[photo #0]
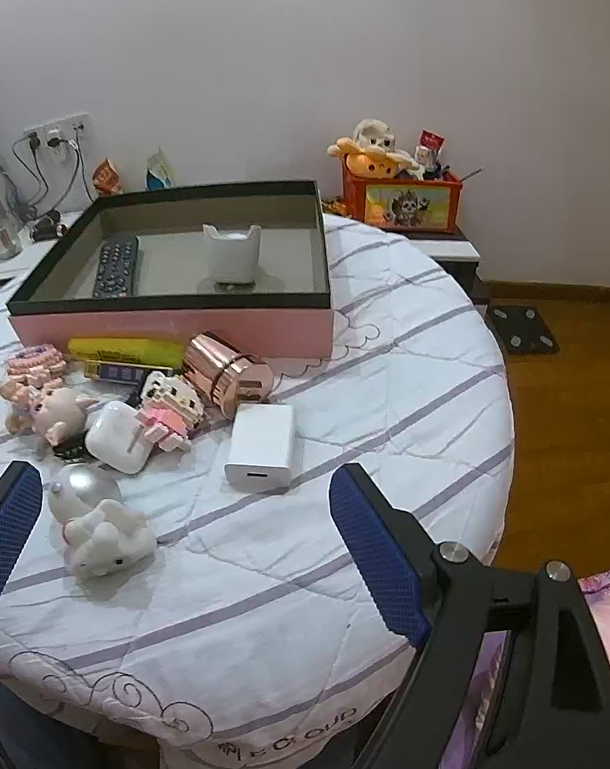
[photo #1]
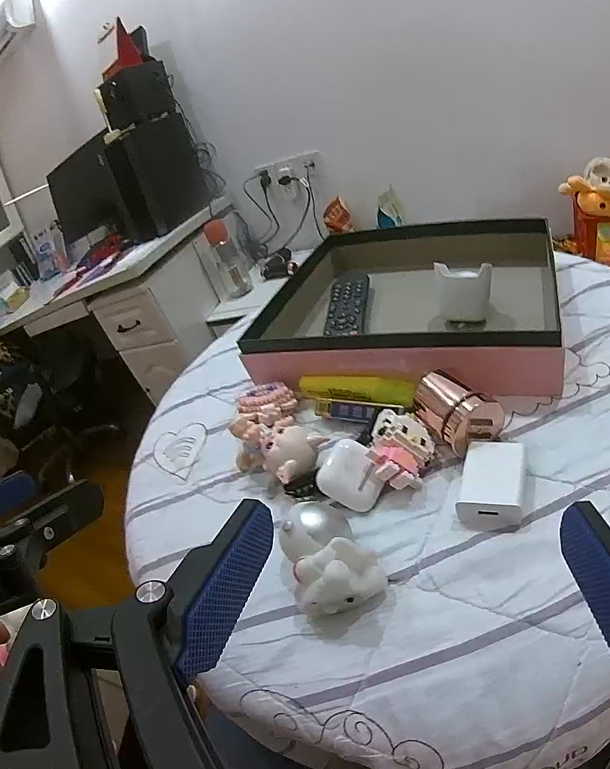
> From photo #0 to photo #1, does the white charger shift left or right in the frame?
right
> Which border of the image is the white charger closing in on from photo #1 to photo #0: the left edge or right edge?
left edge
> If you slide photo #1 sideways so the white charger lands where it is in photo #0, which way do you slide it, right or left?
left
